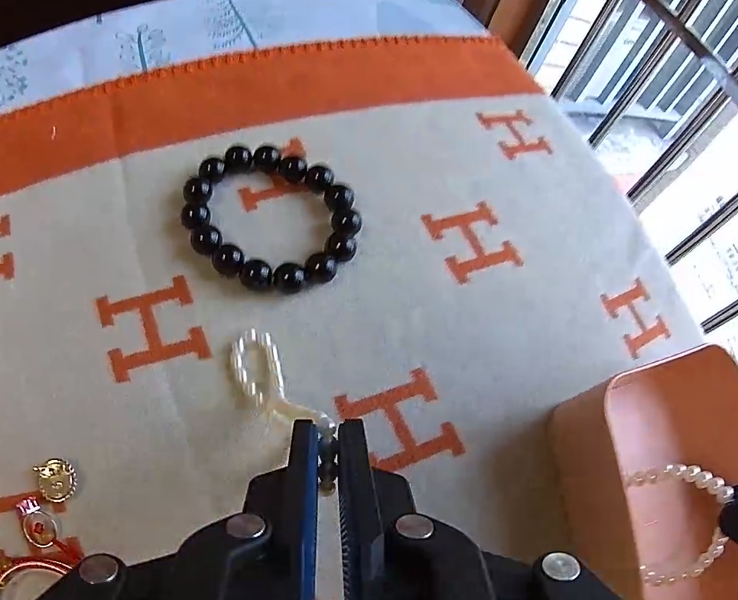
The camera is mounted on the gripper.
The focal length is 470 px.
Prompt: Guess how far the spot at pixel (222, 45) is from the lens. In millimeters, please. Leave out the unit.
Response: 292

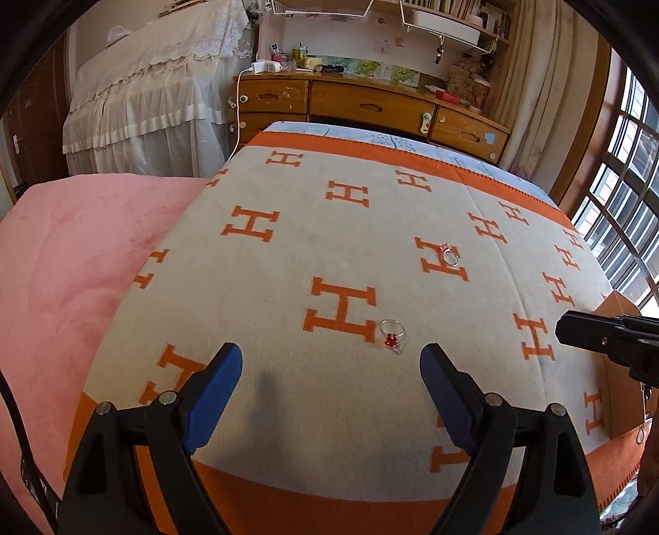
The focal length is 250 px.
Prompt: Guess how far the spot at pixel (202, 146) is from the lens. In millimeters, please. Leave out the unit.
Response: 919

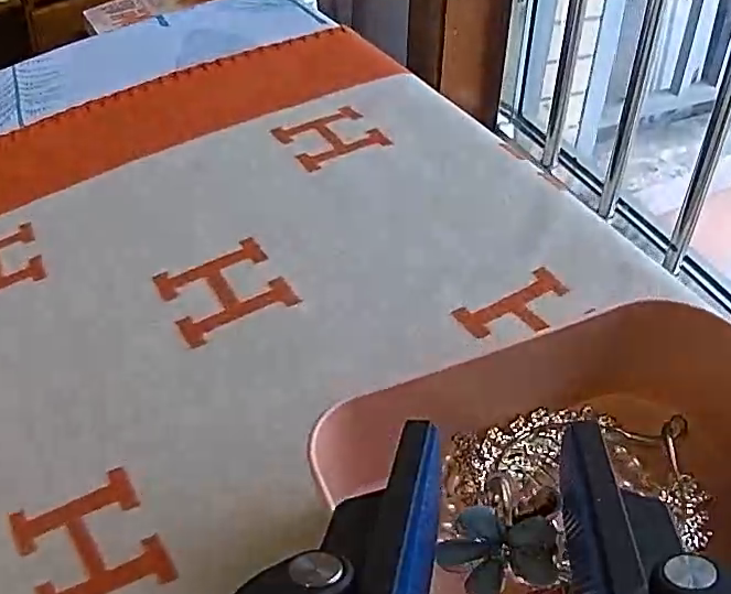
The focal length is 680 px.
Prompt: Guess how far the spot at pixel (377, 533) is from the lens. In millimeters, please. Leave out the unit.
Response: 91

